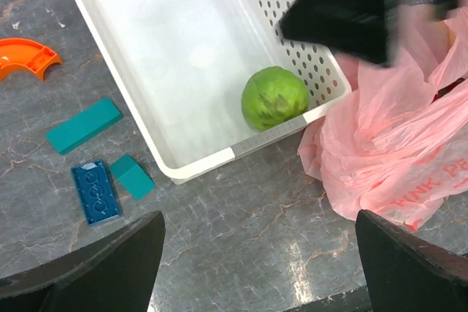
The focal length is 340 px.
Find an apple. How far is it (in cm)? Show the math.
Location: (275, 96)
Edges: (241, 110), (303, 82)
Size in pixels = √((303 − 241)² + (110 − 82)²) = 68 px
True size ≈ 7.2 cm
Distance = focal length × true size / size in pixels = 340 × 7.2 / 68 = 36.0 cm
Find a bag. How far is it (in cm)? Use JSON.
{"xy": [456, 153], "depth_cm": 36.6}
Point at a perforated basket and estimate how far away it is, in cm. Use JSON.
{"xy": [163, 76], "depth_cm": 39.3}
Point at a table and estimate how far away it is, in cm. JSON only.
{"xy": [257, 239], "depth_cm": 37.4}
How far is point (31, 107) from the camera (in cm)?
35.9
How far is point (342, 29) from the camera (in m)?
0.18
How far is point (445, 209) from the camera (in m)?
0.43
